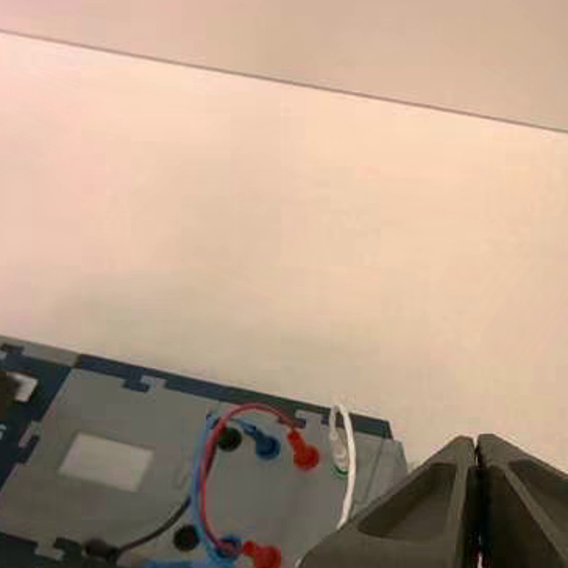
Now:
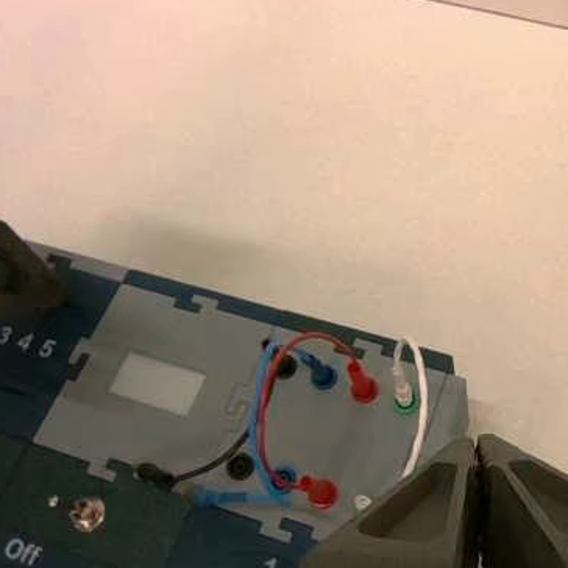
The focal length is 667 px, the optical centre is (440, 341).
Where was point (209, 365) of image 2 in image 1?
[158, 442]
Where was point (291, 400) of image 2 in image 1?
[233, 470]
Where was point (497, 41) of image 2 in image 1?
[428, 133]
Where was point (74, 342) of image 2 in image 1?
[24, 426]
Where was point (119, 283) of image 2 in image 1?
[70, 367]
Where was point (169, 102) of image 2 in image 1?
[122, 197]
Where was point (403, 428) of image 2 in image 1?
[341, 491]
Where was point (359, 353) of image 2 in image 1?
[300, 423]
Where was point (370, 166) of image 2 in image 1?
[313, 249]
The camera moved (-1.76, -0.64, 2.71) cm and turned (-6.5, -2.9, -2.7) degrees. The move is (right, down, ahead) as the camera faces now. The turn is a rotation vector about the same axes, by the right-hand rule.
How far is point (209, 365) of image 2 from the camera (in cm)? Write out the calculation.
In image 1: (158, 442)
Lens distortion: small
Without the rotation = (158, 442) rotated by (6.5, 2.9, 2.7) degrees = (197, 352)
Disparity in y = 352 - 365 = -13 px
Pixels from centre = 352 - 341 = 11 px
Depth = (focal length · move down - pixels from centre · move ahead) / disparity = (667 · (-0.64) - 11 · 2.71) / (-13) = (-426.88 - 29.81) / (-13) = -456.69 / (-13) = 35.1 cm
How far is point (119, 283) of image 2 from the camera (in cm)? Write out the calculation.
In image 1: (70, 367)
Lens distortion: small
Without the rotation = (70, 367) rotated by (6.5, 2.9, 2.7) degrees = (113, 275)
Disparity in y = 275 - 283 = -8 px, too small to triangulate
Estimated depth ≈ 38.2 cm
